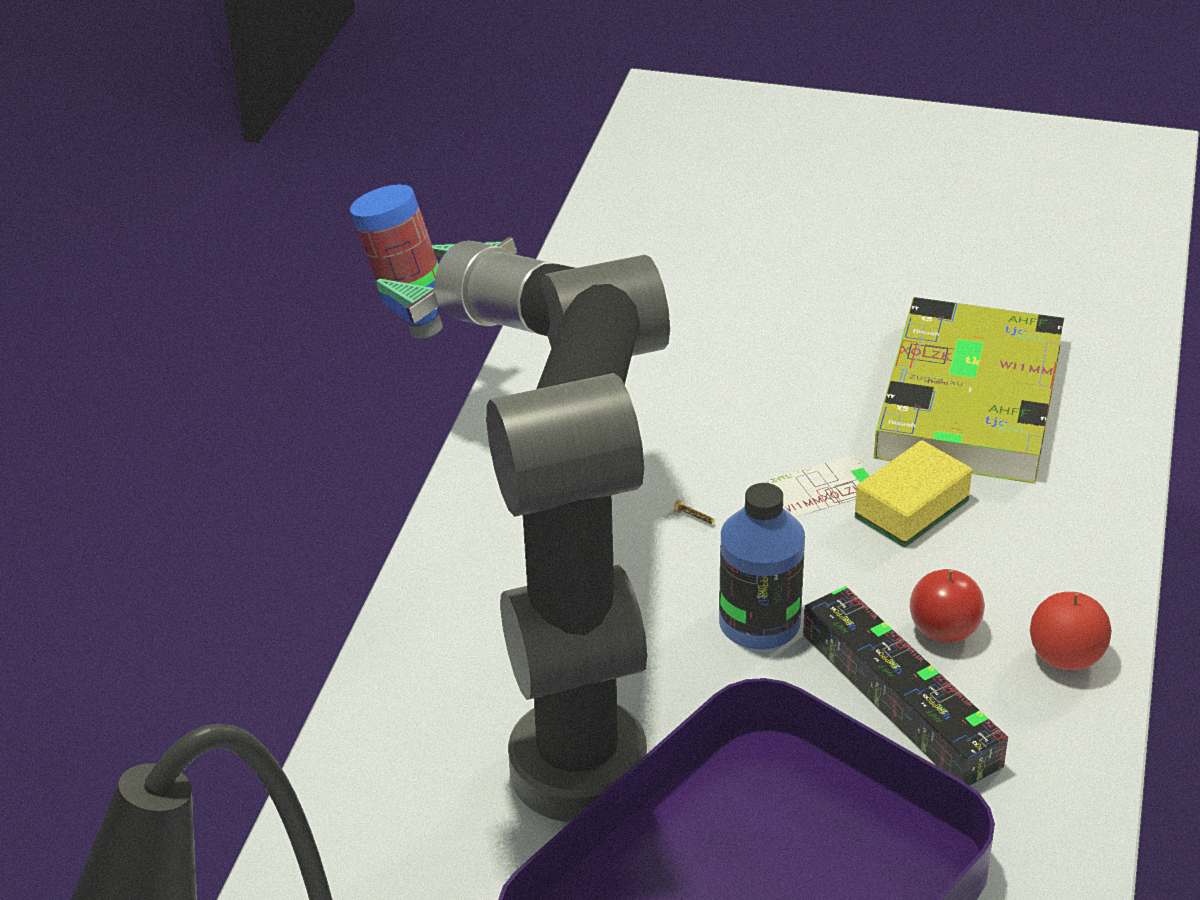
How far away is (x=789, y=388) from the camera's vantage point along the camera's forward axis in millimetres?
1980

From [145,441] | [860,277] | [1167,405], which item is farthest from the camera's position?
[145,441]

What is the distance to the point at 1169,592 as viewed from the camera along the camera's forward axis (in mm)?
3128

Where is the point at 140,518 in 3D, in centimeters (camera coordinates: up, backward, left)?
(-10.6, -330.4, 71.3)

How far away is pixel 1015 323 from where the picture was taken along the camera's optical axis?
2.00m

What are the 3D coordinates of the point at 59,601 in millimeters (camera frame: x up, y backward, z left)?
(-225, -3162, 803)

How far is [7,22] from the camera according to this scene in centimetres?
457.0

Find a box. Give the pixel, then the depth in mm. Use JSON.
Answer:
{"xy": [905, 686], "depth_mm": 1632}

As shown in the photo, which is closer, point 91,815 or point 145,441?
point 91,815

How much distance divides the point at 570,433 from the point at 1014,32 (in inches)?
130.15

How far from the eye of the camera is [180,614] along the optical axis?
3135 millimetres

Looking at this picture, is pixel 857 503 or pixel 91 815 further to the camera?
pixel 91 815

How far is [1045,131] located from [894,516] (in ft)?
2.32

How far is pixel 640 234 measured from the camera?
2184 mm

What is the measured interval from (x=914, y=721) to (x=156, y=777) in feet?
2.17

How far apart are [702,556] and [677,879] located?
0.35 m

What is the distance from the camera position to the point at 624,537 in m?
1.82

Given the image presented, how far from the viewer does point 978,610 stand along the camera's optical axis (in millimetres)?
1690
